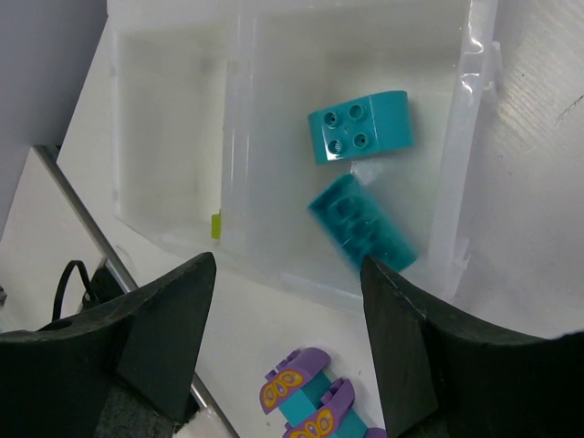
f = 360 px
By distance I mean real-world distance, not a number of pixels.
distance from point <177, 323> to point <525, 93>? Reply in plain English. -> approx 20.7 cm
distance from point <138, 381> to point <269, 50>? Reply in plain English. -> approx 16.7 cm
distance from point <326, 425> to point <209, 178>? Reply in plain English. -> approx 21.8 cm
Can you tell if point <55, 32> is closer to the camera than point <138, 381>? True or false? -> false
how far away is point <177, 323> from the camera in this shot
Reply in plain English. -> About 10.8 cm from the camera.
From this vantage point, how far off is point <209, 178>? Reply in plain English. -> Depth: 31.7 cm.
